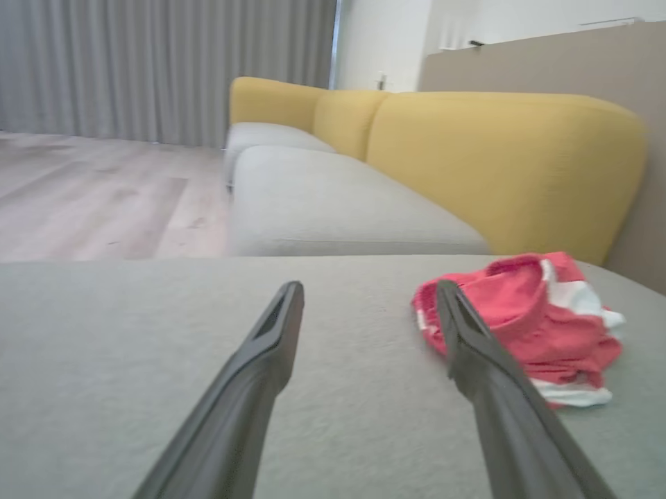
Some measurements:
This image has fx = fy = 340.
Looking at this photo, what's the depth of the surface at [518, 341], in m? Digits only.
0.231

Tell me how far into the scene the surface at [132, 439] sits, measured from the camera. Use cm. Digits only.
19.2

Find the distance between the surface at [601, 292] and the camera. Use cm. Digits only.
44.8

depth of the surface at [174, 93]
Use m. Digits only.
3.208

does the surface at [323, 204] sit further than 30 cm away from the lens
Yes

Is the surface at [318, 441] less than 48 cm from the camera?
Yes

